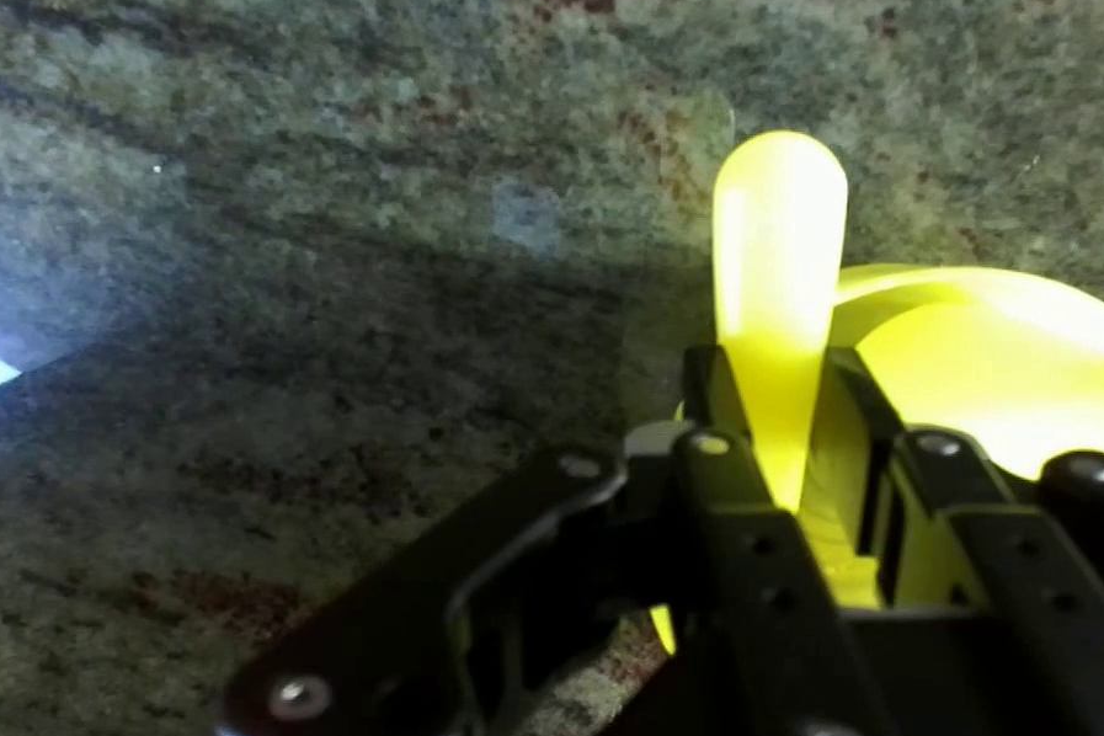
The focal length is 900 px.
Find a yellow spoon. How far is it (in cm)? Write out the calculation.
Pixel: (780, 190)
Opposite edges: (716, 313), (829, 325)
Size in pixels = sqrt((829 - 716)^2 + (325 - 313)^2) = 114 px
Actual size: about 2.0 cm
Depth = focal length * actual size / size in pixels = 900 * 2.0 / 114 = 15.8 cm
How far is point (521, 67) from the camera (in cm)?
20.2
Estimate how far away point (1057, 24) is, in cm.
20.3
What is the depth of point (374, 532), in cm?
23.8
